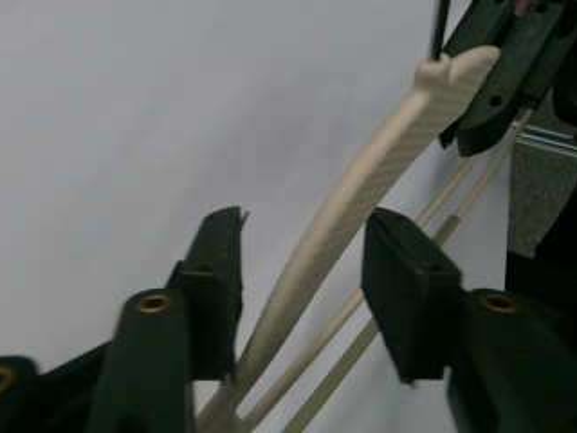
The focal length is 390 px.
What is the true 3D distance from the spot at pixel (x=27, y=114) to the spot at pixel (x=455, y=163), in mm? 321 millimeters
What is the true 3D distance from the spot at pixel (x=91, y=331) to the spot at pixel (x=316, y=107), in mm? 221 millimeters
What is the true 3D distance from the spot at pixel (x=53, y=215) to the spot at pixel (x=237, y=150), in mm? 129 millimeters
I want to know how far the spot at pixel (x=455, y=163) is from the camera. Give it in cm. 28 centimeters
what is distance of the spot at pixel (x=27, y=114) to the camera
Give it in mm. 288 millimeters
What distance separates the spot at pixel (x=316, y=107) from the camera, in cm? 31 centimeters
